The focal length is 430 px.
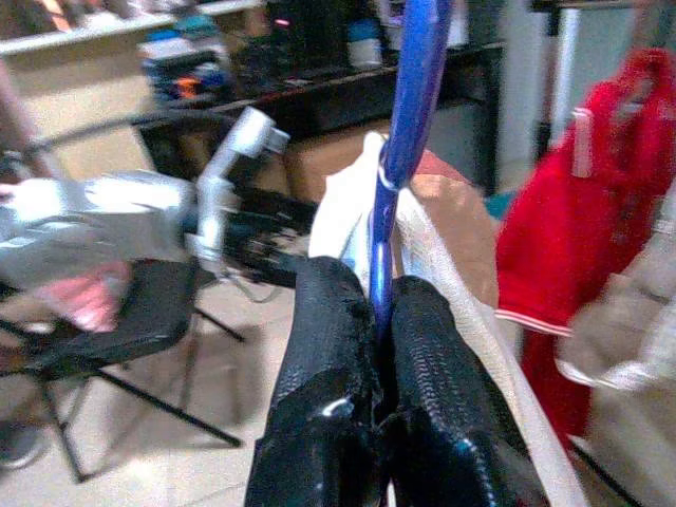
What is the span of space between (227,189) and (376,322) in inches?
8.63

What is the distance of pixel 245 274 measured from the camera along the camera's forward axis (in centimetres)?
31.0

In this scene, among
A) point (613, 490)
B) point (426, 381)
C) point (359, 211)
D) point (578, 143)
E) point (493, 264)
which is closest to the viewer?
point (426, 381)

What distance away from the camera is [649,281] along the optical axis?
0.500 m

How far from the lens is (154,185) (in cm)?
29.1

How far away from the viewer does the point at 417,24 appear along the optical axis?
65 millimetres

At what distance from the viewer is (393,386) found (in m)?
0.072

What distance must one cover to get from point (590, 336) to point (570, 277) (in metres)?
0.117

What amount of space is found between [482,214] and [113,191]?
9.29 inches

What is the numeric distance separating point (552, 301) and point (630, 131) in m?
0.244

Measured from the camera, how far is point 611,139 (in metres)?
0.455

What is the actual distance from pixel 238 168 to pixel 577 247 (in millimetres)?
382

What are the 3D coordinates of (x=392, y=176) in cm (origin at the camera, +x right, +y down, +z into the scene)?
(1.1, -1.2, 7.6)

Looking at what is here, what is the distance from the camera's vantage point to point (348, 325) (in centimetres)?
6.9

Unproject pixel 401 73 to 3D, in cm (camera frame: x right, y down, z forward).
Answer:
(1.1, -2.8, 6.9)

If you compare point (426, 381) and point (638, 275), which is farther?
point (638, 275)

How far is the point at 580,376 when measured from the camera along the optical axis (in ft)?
1.622

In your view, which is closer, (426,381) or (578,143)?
(426,381)

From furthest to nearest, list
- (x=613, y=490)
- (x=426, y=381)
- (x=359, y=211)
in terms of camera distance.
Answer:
(x=613, y=490), (x=359, y=211), (x=426, y=381)

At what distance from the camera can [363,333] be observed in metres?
0.069

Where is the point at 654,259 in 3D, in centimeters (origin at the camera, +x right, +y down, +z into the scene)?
(37.3, 1.6, 48.5)

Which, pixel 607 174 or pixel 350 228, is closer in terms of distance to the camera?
pixel 350 228

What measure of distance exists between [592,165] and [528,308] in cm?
17.0
